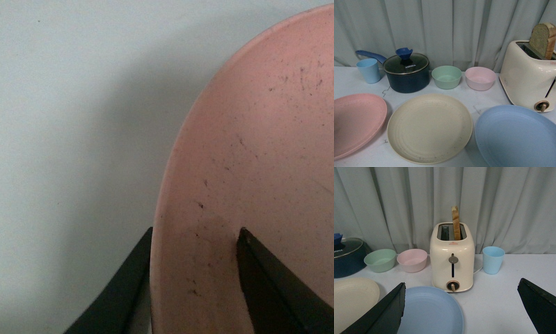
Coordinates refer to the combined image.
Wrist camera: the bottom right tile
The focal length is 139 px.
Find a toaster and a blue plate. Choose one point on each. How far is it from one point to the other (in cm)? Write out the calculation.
Toaster: pixel (442, 259), depth ≈ 36.9 cm
Blue plate: pixel (431, 310), depth ≈ 37.8 cm
Offset across the image ≈ 14.3 cm
Depth offset = 37.8 − 36.9 = 0.9 cm
Distance = √(offset across the image² + depth offset²) = √(14.3² + 0.9²) = 14.3 cm
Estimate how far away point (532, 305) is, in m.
0.09
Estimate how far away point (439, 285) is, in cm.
41.5
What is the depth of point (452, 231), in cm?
47.0
